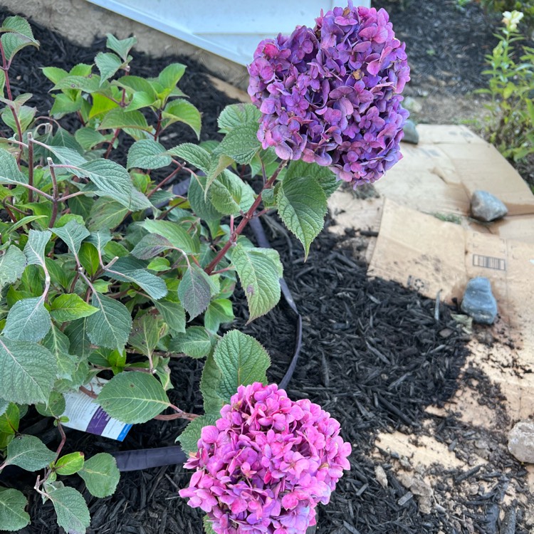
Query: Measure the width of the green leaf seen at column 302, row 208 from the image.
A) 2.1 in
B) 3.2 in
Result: A)
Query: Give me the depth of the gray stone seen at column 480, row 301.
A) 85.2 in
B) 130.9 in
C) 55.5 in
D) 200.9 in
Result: C)
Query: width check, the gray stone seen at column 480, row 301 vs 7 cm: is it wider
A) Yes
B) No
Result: B)
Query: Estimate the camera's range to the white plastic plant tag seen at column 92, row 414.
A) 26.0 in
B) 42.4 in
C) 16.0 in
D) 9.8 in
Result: B)
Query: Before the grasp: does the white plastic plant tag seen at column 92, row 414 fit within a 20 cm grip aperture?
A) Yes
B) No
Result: A)
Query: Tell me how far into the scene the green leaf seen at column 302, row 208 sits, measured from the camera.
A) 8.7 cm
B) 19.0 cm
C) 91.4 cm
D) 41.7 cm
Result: C)
